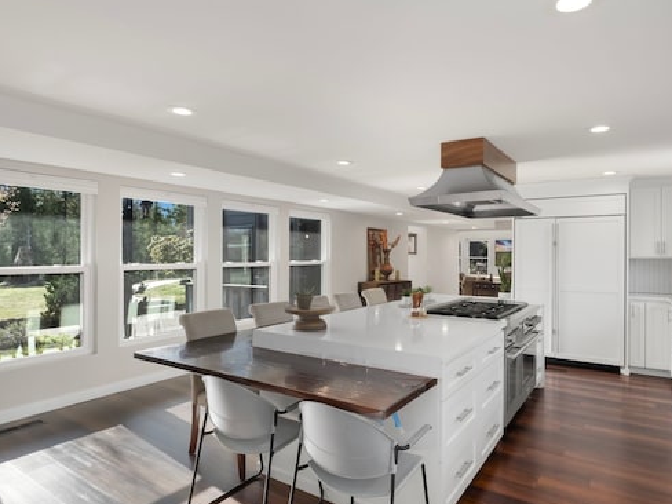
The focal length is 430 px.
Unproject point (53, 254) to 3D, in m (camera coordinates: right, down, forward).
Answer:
(-2.58, 0.02, 4.11)

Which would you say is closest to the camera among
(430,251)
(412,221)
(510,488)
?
(510,488)

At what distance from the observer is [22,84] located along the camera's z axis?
2.48 metres

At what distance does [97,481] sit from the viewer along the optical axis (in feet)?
8.89

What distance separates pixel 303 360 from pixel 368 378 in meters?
0.51

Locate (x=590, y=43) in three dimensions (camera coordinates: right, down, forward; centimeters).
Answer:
(111, -91, 182)

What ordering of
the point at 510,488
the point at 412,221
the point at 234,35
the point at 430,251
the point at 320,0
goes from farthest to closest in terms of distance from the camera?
the point at 430,251, the point at 412,221, the point at 510,488, the point at 234,35, the point at 320,0

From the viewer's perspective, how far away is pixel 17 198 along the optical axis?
387cm

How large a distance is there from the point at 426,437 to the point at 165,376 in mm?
3631

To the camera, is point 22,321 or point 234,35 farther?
point 22,321

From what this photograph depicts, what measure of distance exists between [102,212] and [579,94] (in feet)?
13.8

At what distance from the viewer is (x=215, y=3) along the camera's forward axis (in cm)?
164

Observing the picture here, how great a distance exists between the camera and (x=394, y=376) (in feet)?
6.82

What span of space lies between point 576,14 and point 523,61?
16.4 inches

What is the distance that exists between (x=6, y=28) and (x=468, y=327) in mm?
2845

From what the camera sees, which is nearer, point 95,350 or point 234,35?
point 234,35

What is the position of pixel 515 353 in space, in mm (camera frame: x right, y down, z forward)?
(1404, 788, 3244)

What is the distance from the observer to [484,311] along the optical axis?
3.43 m

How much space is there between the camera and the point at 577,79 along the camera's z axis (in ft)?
7.19

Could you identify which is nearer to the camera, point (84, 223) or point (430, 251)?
point (84, 223)

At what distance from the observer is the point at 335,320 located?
3.23 meters

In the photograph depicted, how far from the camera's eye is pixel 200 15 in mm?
1725

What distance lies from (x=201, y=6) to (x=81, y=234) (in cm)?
337
